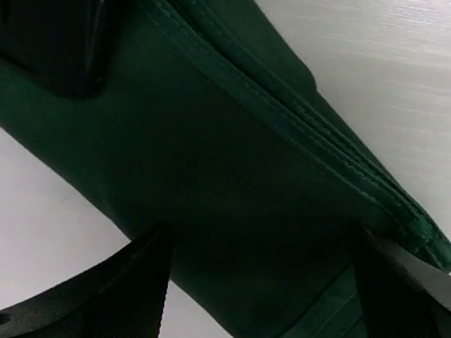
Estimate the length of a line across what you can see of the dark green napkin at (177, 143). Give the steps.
Physical size ~ 8.3 cm
Endpoints: (102, 210), (287, 46)
Size in pixels = sqrt((287 - 102)**2 + (210 - 46)**2) = 247 px
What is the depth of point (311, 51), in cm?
13.6
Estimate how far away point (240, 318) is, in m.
0.167
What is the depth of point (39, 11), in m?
0.104
